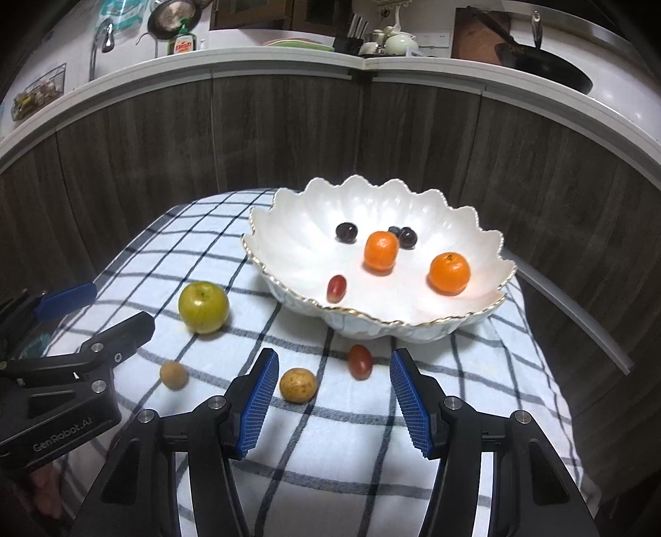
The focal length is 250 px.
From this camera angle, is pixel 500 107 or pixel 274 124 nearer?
pixel 500 107

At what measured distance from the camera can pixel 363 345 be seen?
21.7 centimetres

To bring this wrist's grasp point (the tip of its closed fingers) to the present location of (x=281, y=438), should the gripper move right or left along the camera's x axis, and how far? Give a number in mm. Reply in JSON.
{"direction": "left", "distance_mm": 37}

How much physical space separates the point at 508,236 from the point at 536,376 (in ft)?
1.245

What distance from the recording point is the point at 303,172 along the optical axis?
0.684 meters

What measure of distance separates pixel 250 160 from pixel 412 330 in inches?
23.61

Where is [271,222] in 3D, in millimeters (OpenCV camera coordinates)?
(-72, -72, 281)

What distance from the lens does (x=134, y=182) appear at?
1.362ft

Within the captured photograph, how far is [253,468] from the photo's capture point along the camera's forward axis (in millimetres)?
129

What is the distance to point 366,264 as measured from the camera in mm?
295

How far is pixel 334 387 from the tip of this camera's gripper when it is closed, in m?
0.070

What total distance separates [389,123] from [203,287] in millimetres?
648

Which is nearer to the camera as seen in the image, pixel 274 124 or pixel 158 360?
pixel 158 360

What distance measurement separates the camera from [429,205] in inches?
13.22

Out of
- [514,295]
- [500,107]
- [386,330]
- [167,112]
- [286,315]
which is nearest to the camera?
[386,330]

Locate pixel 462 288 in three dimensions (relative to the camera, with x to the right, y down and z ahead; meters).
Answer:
(0.138, 0.005, 0.250)

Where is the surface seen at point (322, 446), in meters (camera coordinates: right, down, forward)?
(-0.008, 0.109, 0.147)

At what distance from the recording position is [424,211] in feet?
1.113

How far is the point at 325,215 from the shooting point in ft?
1.137

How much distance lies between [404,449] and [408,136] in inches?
26.16

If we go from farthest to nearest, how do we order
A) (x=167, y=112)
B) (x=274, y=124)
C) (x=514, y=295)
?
(x=274, y=124) → (x=167, y=112) → (x=514, y=295)

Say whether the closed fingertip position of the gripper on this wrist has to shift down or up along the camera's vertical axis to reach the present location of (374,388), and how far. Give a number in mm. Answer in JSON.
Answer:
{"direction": "down", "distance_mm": 44}

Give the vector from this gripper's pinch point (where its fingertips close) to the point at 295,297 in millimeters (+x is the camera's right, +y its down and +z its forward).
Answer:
(-28, -28, 44)

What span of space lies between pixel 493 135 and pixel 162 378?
0.641 metres

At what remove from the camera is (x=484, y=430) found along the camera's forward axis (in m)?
0.062

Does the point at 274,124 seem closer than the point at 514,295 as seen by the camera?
No

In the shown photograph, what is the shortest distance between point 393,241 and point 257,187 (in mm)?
504
